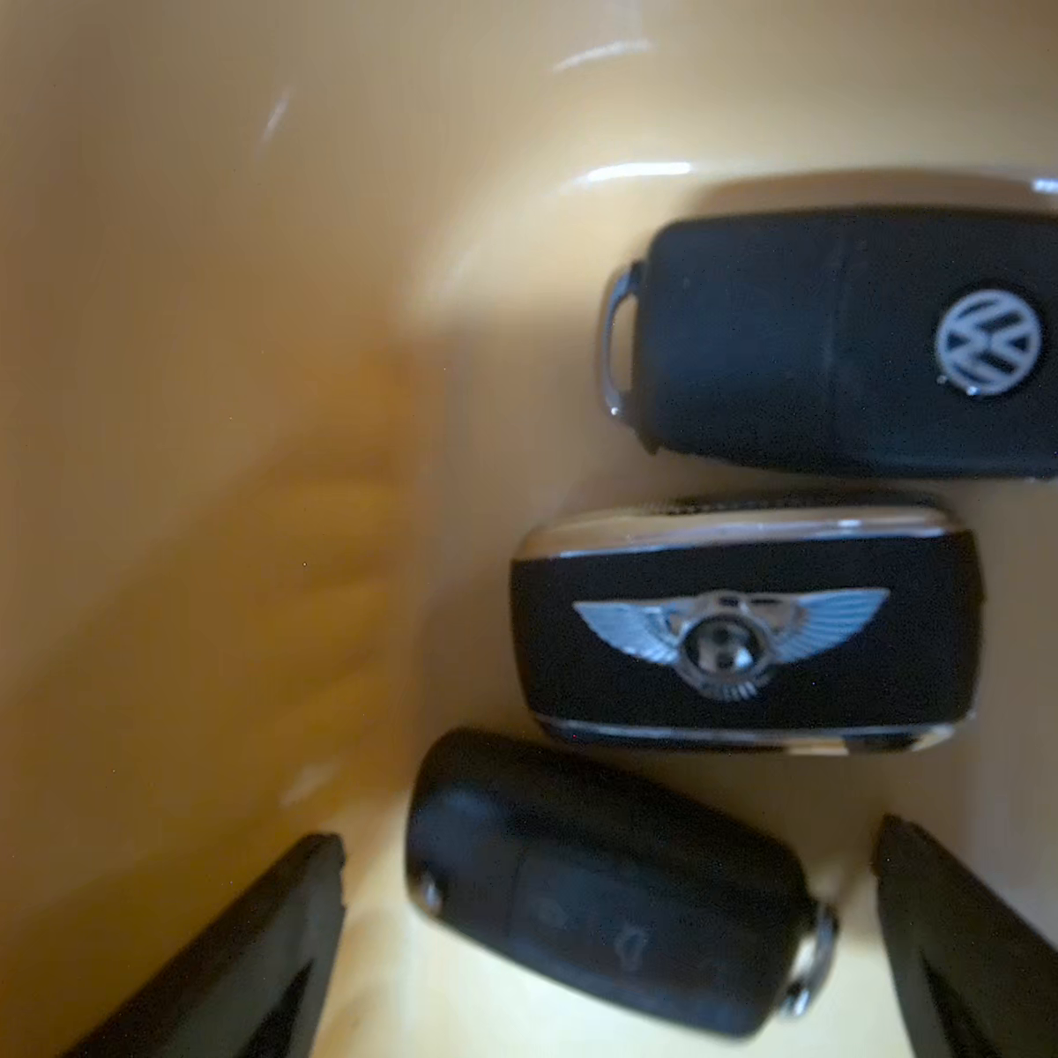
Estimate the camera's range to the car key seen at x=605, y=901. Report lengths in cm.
Around 9.1 centimeters.
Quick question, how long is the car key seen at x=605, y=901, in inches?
Around 2.9 inches.
